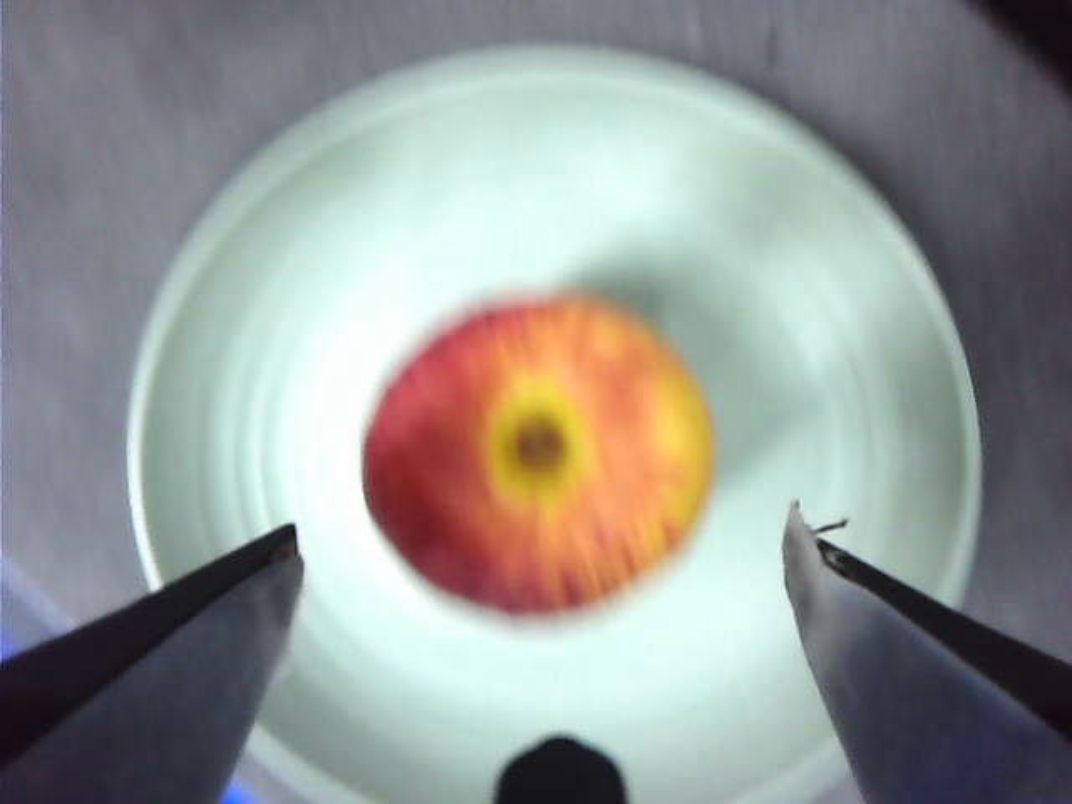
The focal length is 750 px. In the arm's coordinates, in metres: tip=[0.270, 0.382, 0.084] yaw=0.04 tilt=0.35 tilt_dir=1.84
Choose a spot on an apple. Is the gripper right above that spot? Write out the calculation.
Apple: at (536, 451)
Going straight down, the gripper lands at: (550, 540)
Gap right in the image ~ -0.002 m
Gap up in the image ~ 0.017 m
Image right, in the arm's axes = (cos(yaw), sin(yaw)) = (cos(0.04), sin(0.04)) = (0.999, 0.040)
Image up, in the arm's axes = (-sin(yaw), cos(yaw)) = (-0.040, 0.999)
Move = gap right * image right + gap up * image up = -0.002 * (0.999, 0.040) + 0.017 * (-0.040, 0.999) = (-0.003, 0.017) m
New position = tip + move = (0.270, 0.382) + (-0.003, 0.017) = (0.267, 0.399) m
Length of the move = sqrt((-0.003)**2 + 0.017**2) = 0.017 m
Lined up (within 0.02 m)? 0.017 < 0.02, so yes
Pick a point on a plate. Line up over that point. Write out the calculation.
Plate: at (300, 250)
Going straight down, the gripper lands at: (550, 540)
Gap right in the image ~ -0.070 m
Gap up in the image ~ 0.062 m
Image right, in the arm's axes = (cos(yaw), sin(yaw)) = (cos(0.04), sin(0.04)) = (0.999, 0.040)
Image up, in the arm's axes = (-sin(yaw), cos(yaw)) = (-0.040, 0.999)
Move = gap right * image right + gap up * image up = -0.070 * (0.999, 0.040) + 0.062 * (-0.040, 0.999) = (-0.072, 0.059) m
New position = tip + move = (0.270, 0.382) + (-0.072, 0.059) = (0.198, 0.441) m
Length of the move = sqrt((-0.072)**2 + 0.059**2) = 0.093 m
Lined up to begin with (within 0.02 m)? 0.093 >= 0.02, so no
